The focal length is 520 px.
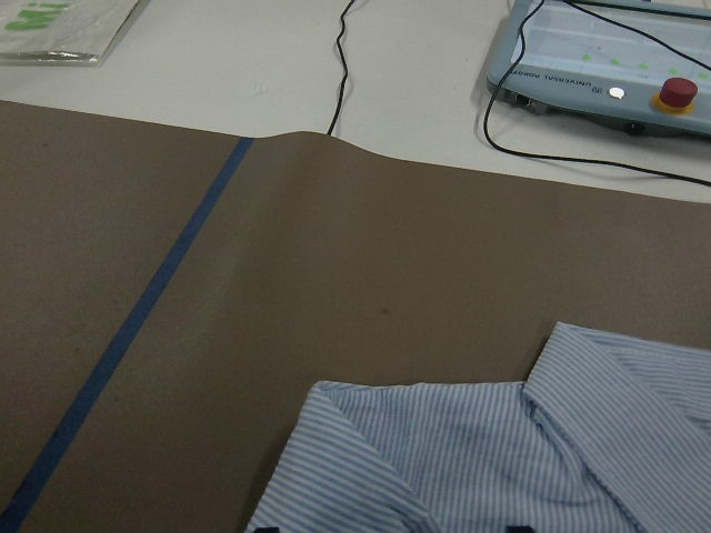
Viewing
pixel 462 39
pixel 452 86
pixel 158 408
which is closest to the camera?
pixel 158 408

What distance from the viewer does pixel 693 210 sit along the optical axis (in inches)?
11.59

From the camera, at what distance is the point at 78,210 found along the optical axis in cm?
30.9

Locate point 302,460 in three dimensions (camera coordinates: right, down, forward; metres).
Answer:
(-0.020, 0.071, 0.193)

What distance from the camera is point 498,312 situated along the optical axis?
0.842 ft

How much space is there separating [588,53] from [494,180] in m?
0.319

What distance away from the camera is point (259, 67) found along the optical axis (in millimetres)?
594

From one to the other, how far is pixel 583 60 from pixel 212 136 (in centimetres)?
39.5

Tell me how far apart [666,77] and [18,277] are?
1.876ft

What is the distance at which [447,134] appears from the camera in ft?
1.673

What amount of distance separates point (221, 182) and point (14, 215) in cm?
12.3

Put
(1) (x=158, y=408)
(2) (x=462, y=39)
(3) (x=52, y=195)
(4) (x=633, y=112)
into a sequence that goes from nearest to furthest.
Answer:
1. (1) (x=158, y=408)
2. (3) (x=52, y=195)
3. (4) (x=633, y=112)
4. (2) (x=462, y=39)

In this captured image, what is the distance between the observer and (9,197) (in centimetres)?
31.9

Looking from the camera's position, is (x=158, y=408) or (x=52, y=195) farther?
(x=52, y=195)

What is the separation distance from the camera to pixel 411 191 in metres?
0.311

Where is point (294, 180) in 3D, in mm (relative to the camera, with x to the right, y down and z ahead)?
(-38, -55, 318)

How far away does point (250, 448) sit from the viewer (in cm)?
21.6

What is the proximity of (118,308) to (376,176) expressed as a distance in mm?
164

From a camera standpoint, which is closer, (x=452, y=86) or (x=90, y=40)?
(x=452, y=86)

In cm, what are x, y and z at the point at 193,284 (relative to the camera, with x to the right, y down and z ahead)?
(-8.5, 0.8, 27.2)

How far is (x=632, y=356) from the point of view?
0.779 feet

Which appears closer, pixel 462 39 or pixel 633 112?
pixel 633 112

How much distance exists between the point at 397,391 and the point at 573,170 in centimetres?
33.7
